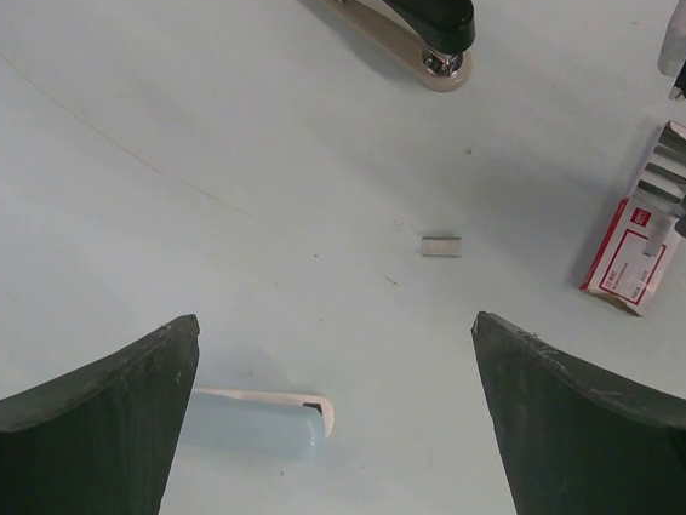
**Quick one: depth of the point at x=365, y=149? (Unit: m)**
0.337

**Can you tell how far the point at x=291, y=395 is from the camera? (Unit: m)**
0.329

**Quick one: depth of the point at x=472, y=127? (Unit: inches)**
13.0

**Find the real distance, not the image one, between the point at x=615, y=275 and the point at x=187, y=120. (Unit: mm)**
317

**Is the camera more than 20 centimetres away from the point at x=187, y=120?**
Yes

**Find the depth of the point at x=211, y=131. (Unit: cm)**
34.7

